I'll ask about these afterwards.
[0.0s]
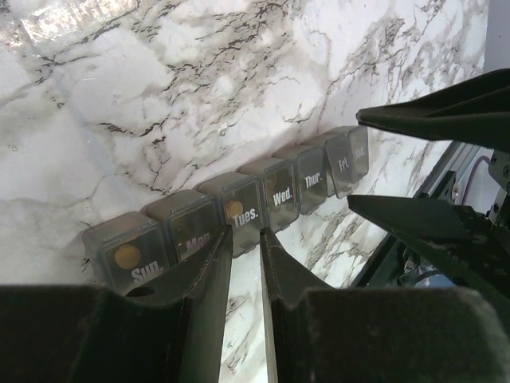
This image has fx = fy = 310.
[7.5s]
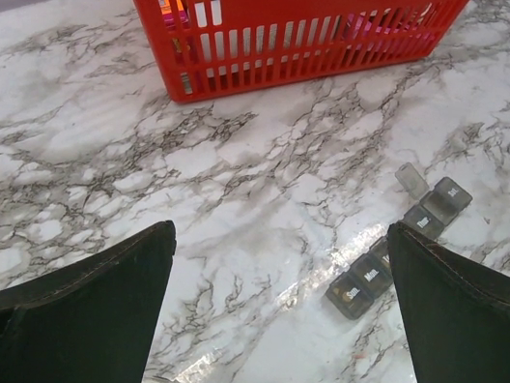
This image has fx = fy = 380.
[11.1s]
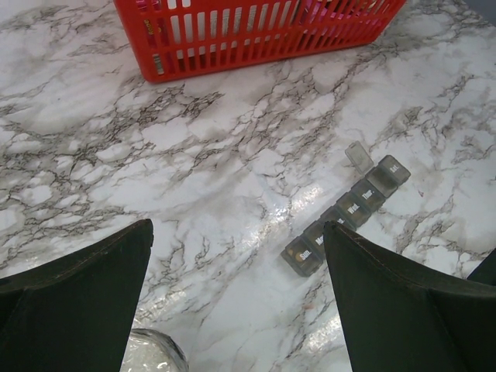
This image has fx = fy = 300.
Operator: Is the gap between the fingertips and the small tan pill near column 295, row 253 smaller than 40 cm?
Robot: Yes.
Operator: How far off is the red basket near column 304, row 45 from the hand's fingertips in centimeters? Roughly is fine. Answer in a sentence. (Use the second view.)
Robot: The distance from the fingertips to the red basket near column 304, row 45 is 34 cm.
